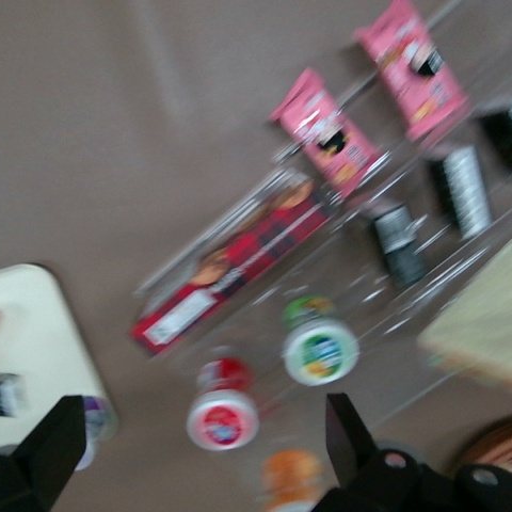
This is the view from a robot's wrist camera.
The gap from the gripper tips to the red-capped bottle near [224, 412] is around 24 centimeters.
